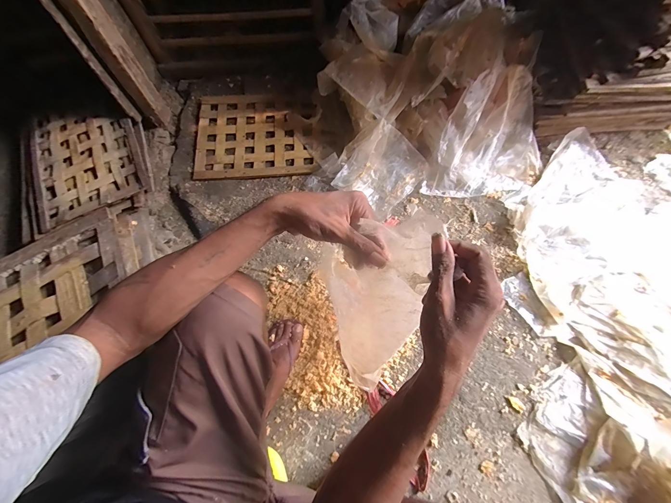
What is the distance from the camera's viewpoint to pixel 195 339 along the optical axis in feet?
1.079

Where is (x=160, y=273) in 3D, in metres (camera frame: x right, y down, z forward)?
(-0.188, 0.023, 0.308)

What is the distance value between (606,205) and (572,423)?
2.136ft

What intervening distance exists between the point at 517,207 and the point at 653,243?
385 mm

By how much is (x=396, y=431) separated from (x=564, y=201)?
36.78 inches

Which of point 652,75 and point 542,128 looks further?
point 542,128

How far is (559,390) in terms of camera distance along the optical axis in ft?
2.301

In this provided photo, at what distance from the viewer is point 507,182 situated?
0.958 metres

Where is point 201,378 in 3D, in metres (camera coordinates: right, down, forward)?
(-0.160, 0.151, 0.342)

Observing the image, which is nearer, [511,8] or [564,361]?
[564,361]

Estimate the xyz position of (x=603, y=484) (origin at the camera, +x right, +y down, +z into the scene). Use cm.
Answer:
(56.2, 48.9, 60.3)

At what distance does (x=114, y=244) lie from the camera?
1.754ft

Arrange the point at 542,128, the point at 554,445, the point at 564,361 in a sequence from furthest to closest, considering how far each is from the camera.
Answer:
1. the point at 542,128
2. the point at 564,361
3. the point at 554,445

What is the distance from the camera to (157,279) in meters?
0.305

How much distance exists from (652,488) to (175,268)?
967 millimetres

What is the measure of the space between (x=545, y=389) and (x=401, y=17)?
1199mm

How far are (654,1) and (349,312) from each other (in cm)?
105.3

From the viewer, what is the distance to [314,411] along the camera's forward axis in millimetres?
711

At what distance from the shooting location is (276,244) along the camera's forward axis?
922mm

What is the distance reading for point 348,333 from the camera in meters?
0.478

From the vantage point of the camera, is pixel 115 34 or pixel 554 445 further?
pixel 115 34

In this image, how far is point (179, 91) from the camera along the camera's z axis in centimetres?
118.8

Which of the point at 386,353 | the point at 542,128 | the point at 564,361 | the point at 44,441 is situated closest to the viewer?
the point at 44,441
